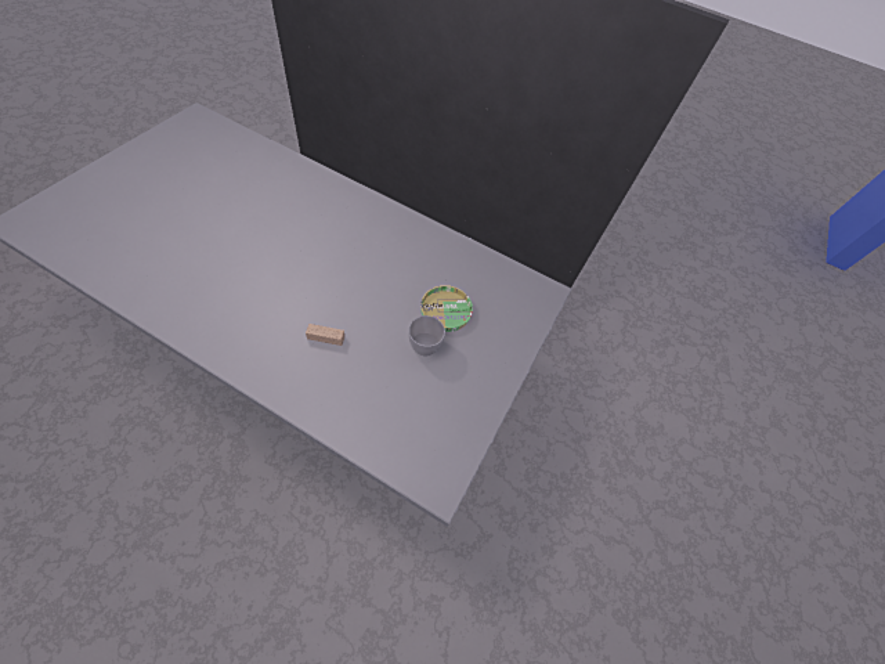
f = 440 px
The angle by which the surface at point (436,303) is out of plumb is 90°.
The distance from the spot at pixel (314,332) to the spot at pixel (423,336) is 19 cm.
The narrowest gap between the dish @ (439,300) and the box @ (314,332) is 14 cm.
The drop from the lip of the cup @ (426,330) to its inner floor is 4 cm.
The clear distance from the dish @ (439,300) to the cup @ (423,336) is 1 cm.
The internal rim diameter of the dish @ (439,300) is 9 cm.
